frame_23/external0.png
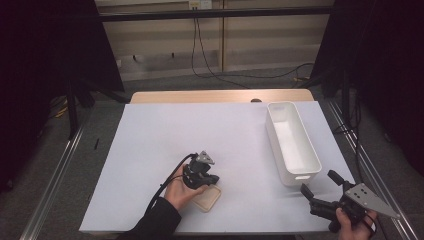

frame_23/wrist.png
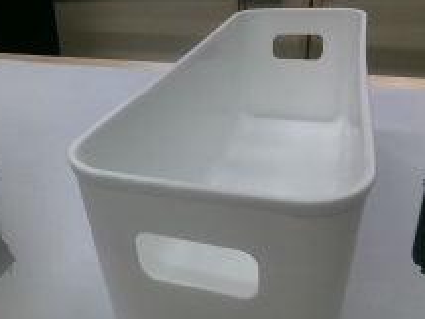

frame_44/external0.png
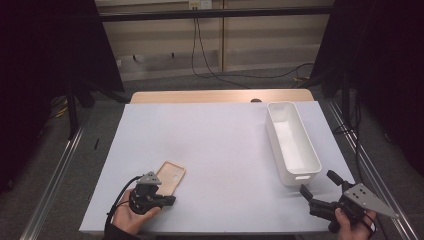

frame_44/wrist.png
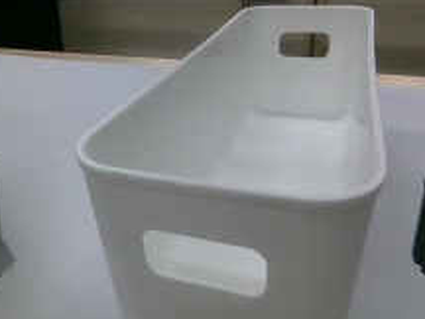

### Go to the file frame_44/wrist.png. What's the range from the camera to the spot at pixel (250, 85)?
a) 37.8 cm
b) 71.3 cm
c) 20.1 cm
a

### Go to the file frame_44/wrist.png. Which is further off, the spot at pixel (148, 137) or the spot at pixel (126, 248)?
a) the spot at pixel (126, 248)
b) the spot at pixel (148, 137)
b

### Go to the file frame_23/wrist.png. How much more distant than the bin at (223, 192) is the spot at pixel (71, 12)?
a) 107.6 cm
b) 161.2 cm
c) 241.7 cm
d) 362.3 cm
b

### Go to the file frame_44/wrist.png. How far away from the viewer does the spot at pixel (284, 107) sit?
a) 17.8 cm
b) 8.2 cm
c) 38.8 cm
c

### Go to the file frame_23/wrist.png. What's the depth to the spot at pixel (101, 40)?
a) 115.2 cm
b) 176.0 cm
b

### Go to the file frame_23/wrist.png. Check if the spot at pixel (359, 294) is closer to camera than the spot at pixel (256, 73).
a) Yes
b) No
a

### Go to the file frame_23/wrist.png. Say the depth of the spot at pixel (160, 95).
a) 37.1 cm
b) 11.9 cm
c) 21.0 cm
c

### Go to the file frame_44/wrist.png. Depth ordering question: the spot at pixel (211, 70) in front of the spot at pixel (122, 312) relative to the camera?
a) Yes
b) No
b

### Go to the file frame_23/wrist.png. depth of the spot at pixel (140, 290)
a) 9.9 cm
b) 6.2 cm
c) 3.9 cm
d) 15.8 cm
d

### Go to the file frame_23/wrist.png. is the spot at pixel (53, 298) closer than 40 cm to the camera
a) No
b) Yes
b

